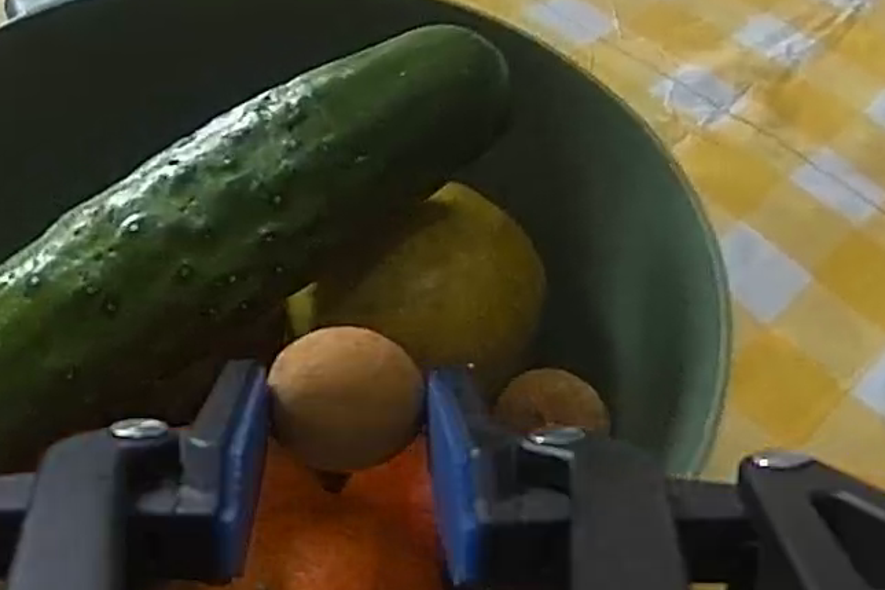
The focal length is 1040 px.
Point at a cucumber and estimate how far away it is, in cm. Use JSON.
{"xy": [199, 234], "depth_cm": 18.6}
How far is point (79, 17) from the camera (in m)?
0.260
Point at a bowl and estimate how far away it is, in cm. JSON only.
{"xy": [653, 261], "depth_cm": 21.5}
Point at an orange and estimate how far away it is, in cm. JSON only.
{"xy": [326, 571], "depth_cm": 16.3}
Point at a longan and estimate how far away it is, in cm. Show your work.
Position in the image: (344, 398)
Edges: (340, 328), (356, 471)
Apparent size = sqrt((356 - 340)^2 + (471 - 328)^2) = 144 px
Real size: about 2.1 cm
Distance from the camera = focal length * real size / apparent size = 1040 * 2.1 / 144 = 15.2 cm
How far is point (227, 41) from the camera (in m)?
0.271
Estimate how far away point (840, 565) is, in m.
0.066
